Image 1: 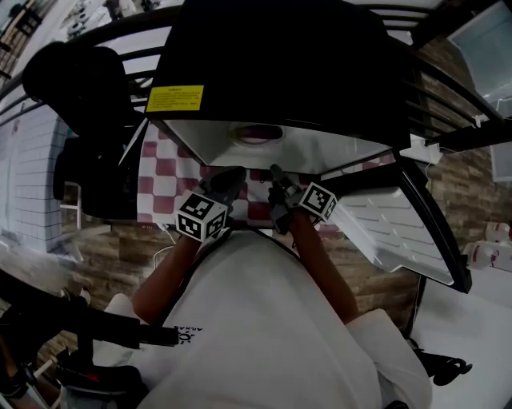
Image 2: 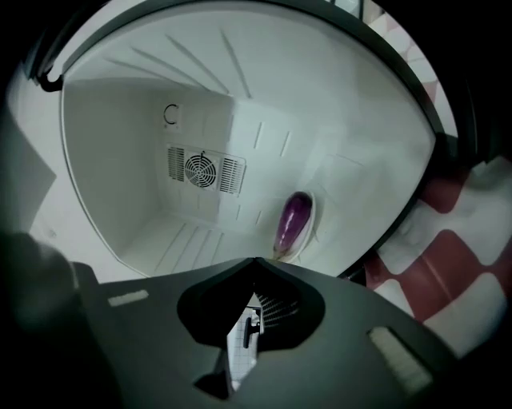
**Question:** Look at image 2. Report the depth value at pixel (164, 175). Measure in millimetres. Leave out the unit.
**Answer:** 281

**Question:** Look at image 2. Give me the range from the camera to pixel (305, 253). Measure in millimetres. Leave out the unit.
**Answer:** 221

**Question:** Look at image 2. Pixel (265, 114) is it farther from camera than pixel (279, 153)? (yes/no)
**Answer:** No.

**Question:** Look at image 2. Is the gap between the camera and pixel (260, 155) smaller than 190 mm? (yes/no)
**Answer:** No.

